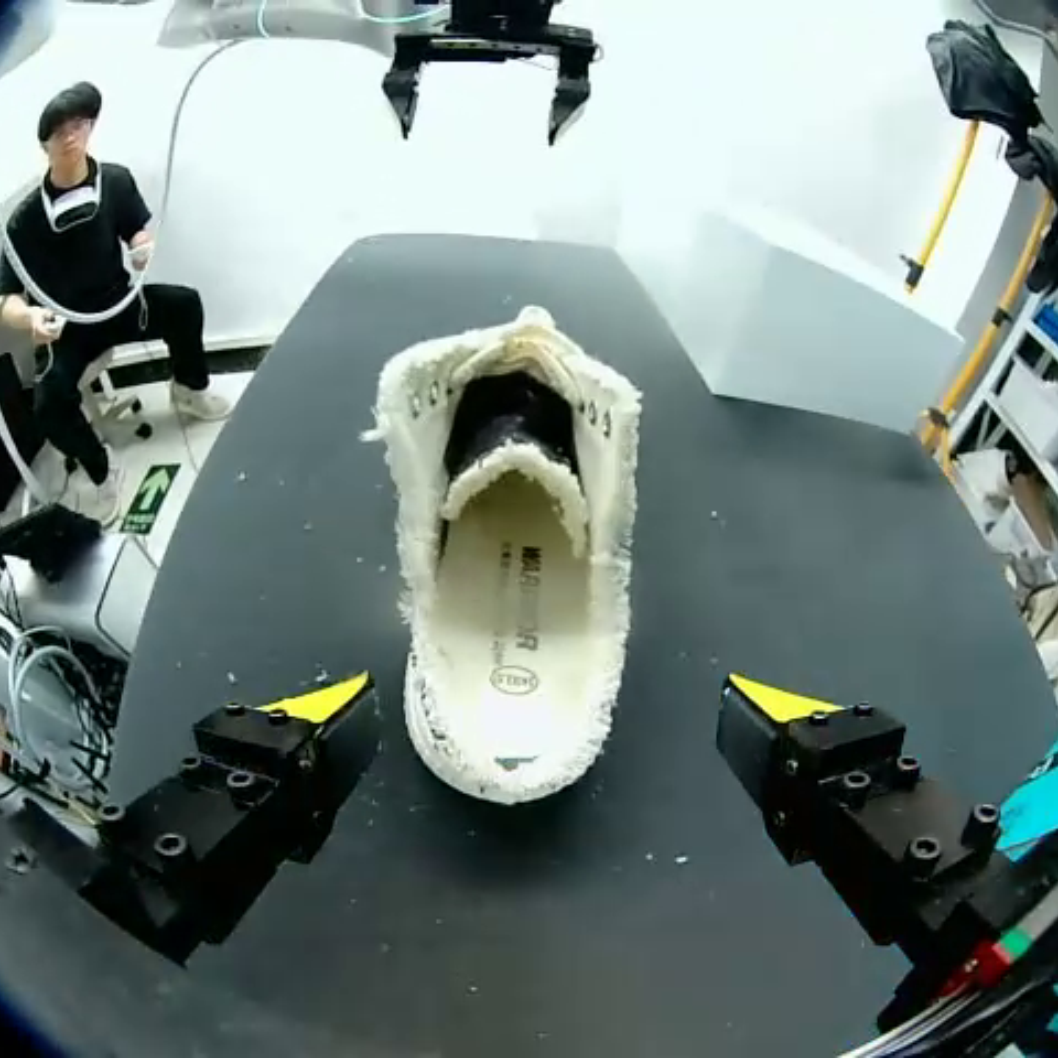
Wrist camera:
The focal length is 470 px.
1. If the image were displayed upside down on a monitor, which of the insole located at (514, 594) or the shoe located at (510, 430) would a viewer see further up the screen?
The insole
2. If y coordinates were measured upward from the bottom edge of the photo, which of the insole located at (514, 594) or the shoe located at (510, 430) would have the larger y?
The shoe
